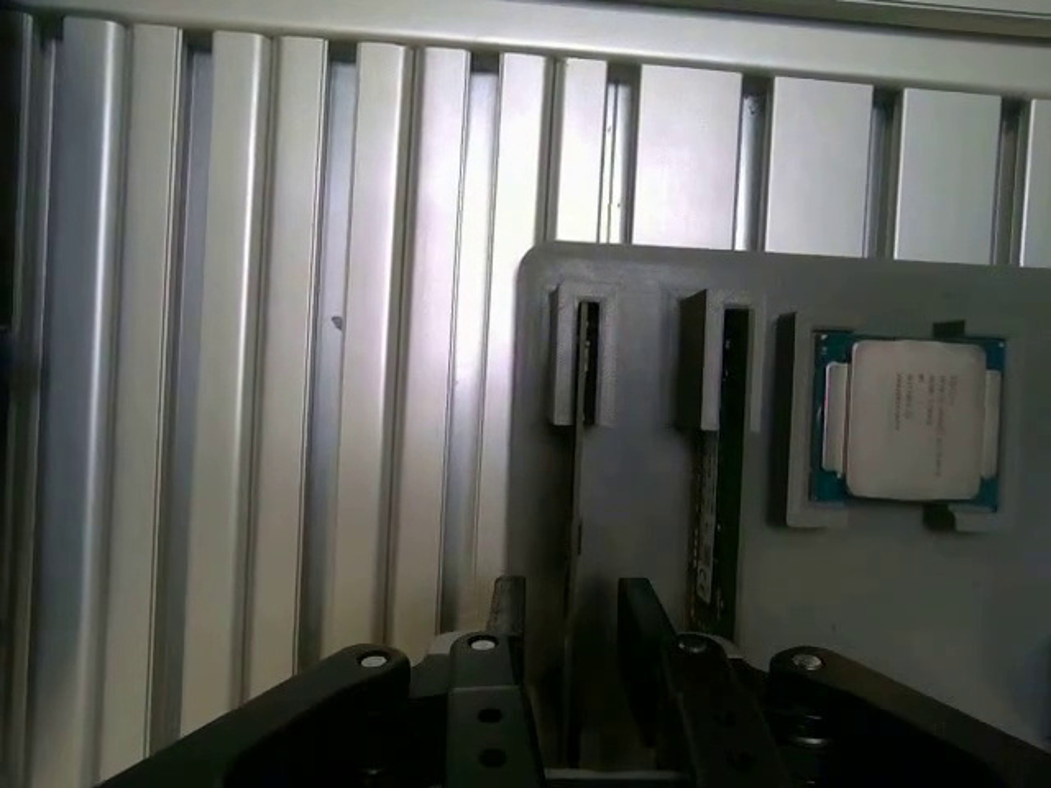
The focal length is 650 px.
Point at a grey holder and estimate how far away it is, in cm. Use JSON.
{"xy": [920, 626], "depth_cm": 18.5}
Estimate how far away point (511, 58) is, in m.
0.186
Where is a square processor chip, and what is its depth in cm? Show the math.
Position in the image: (912, 417)
Edge pixels: (813, 414), (996, 423)
Apparent size = √((996 - 813)² + (423 - 414)²) = 183 px
Real size ≈ 5.1 cm
Depth = focal length × real size / apparent size = 650 × 5.1 / 183 = 18.1 cm
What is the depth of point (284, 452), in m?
0.185
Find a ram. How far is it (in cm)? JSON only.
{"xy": [575, 475], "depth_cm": 16.6}
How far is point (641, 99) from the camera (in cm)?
18.8
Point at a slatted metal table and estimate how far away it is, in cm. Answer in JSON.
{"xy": [247, 411], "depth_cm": 18.5}
